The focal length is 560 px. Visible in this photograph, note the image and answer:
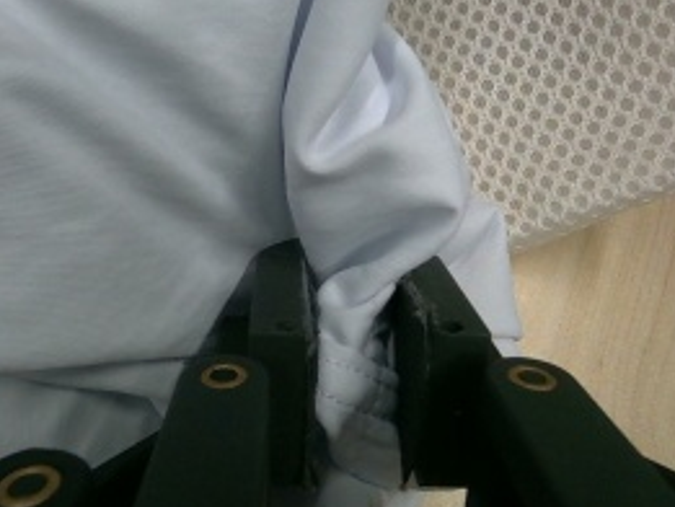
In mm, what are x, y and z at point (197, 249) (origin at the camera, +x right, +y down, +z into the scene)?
(-24, -1, 93)

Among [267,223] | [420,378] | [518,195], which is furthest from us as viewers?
[518,195]

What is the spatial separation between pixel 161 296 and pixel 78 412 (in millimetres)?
26

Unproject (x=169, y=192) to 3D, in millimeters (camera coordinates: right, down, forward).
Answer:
(-27, -10, 89)

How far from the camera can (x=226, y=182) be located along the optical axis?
92mm

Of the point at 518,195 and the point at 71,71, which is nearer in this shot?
the point at 71,71

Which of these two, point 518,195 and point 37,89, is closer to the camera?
point 37,89

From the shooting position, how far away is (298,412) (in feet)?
0.23

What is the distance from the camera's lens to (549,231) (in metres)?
0.14

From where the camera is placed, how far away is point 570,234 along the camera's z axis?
0.458 feet

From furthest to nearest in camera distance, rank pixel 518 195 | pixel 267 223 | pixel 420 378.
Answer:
pixel 518 195
pixel 267 223
pixel 420 378

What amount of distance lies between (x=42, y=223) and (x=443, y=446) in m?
0.07

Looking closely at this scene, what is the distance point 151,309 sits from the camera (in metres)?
0.09

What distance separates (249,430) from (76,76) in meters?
0.06

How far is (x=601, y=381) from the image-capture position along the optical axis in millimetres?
128

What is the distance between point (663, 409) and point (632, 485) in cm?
8.8

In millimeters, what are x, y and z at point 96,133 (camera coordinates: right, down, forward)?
(-37, -19, 84)

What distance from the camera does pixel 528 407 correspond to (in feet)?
0.21

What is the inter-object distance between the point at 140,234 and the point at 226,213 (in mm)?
14

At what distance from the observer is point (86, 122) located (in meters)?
0.08

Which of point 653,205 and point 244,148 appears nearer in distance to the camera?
point 244,148

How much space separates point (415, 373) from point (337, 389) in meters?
0.01

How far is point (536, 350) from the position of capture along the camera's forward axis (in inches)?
5.02
